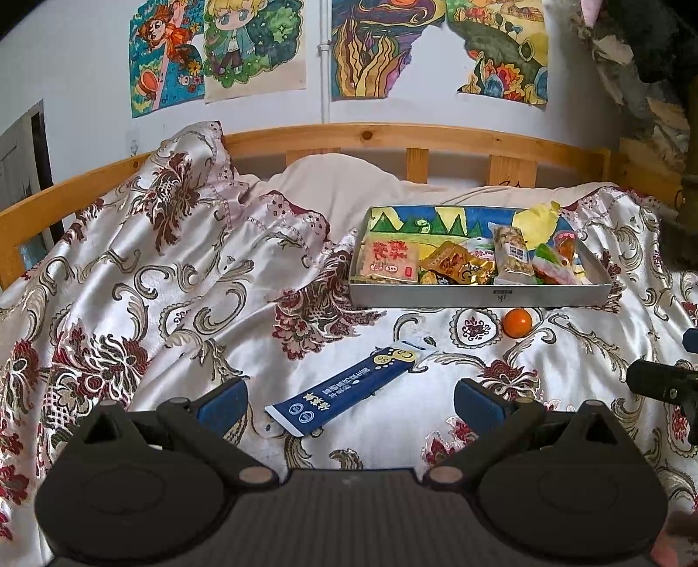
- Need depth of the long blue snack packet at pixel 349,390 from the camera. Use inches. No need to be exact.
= 10
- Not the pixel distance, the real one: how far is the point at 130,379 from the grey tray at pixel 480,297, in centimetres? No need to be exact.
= 38
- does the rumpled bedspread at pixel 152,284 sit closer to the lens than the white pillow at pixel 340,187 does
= Yes.
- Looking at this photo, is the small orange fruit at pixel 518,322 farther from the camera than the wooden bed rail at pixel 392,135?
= No.
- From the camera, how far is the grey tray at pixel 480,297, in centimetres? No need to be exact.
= 36
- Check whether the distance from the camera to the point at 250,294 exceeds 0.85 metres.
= No.
